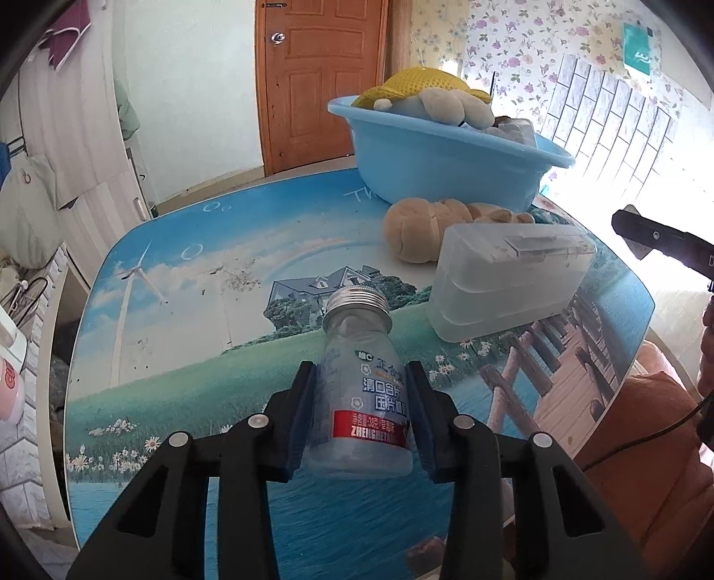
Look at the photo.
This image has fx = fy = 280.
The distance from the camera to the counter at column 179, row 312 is 15.5 centimeters.
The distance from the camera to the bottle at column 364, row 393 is 9.0 centimeters.
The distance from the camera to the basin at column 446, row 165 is 17.1 centimeters.
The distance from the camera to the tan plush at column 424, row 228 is 16.2 centimeters.
